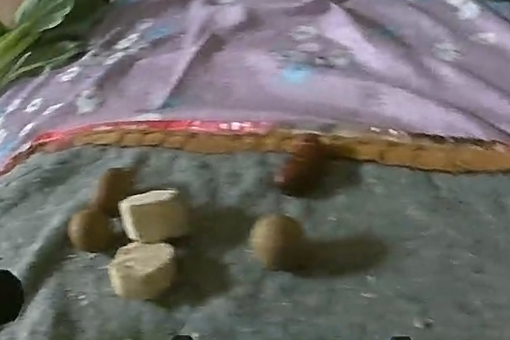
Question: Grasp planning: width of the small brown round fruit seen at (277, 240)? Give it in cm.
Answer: I'd estimate 2.2 cm.

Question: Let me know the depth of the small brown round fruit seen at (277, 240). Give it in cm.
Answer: It's roughly 18.6 cm from the lens.

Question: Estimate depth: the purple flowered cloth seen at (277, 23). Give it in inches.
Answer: Around 14.0 in.

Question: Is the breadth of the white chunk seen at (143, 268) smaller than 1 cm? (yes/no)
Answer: no

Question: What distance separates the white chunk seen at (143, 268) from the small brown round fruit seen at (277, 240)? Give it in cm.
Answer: Looks like 5.7 cm.

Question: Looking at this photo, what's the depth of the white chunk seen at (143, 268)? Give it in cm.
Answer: Somewhere near 19.1 cm.

